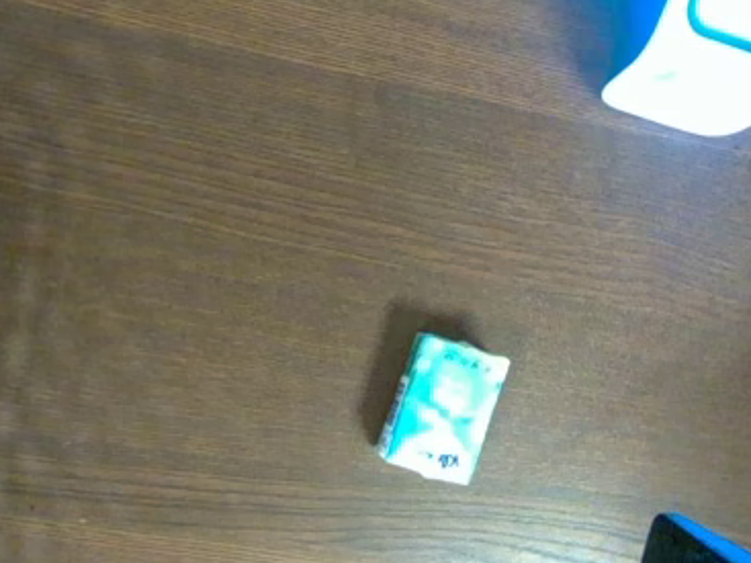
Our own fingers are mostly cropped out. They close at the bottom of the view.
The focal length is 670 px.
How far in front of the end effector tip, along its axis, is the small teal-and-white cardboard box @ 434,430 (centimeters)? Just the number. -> 23.7
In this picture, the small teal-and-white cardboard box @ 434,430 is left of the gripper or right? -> right
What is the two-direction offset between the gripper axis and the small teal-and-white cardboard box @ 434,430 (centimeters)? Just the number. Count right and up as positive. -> (6.2, -14.7)
